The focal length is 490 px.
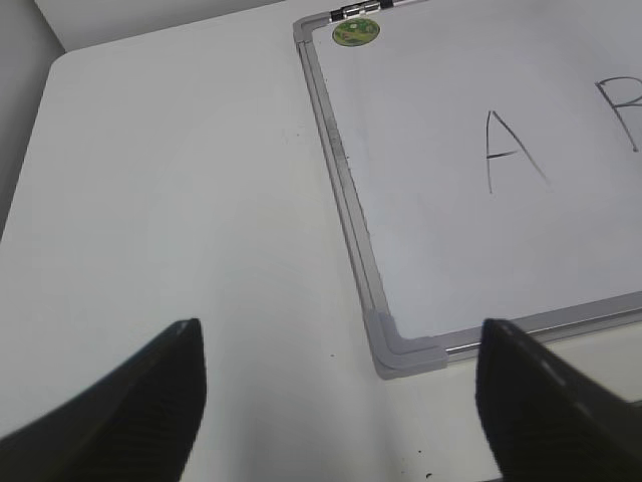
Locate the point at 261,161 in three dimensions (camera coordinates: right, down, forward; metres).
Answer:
(-0.058, -0.062, 0.480)

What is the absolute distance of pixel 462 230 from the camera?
39.5cm

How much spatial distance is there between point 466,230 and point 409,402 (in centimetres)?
14.4

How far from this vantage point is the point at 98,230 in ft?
1.501

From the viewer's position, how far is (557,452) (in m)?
0.081

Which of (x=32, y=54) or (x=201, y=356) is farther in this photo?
(x=32, y=54)

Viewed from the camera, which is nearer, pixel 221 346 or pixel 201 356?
pixel 201 356

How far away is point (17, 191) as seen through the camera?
0.507 meters

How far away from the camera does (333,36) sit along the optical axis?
585 mm

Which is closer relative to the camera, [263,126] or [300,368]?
[300,368]

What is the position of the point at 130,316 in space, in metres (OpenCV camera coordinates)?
(-0.152, 0.074, 0.396)

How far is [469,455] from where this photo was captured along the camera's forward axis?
301 mm

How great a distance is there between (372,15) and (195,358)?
1.865 ft

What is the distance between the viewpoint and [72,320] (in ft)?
1.319

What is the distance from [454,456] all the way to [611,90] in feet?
1.190

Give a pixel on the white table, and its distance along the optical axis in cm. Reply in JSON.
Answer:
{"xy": [180, 200], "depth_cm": 46.5}

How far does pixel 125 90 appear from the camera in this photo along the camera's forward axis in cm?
58.5

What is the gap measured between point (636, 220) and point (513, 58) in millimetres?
218
